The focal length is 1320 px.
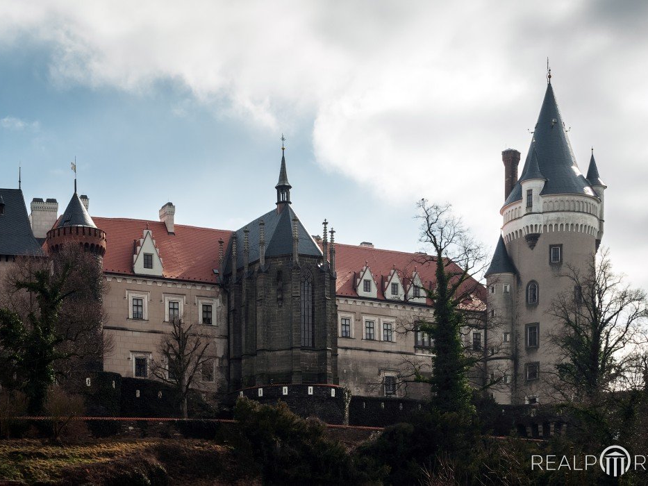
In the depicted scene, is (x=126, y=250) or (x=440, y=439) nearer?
(x=440, y=439)

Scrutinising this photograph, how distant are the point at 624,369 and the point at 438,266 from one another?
11271 mm

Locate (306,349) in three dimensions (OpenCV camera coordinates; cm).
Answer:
(-95, 584, 7218)

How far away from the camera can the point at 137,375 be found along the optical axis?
74208 millimetres

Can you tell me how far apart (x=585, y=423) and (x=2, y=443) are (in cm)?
2626

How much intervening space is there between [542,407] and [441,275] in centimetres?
1123

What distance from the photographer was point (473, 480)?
57.1 metres

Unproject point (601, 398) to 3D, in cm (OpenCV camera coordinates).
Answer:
(1377, 770, 6546)

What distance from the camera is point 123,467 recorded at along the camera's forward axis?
179 ft

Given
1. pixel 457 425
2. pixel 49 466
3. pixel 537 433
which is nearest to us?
pixel 49 466

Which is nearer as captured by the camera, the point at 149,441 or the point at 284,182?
the point at 149,441

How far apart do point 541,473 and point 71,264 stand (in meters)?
26.7

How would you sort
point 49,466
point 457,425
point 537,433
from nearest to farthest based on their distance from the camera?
point 49,466 → point 457,425 → point 537,433

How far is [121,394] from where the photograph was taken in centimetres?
6602

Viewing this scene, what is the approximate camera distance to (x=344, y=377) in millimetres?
79079

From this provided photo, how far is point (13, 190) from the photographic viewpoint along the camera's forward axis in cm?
7676

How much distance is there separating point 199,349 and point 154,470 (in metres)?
19.6

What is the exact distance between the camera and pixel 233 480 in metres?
57.3

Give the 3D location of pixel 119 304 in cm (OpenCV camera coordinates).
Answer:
(-1165, 351, 7501)

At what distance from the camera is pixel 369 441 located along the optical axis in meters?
63.7

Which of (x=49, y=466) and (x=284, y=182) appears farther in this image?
(x=284, y=182)

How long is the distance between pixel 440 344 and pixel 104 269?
19.8 metres

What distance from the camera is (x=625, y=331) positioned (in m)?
72.6
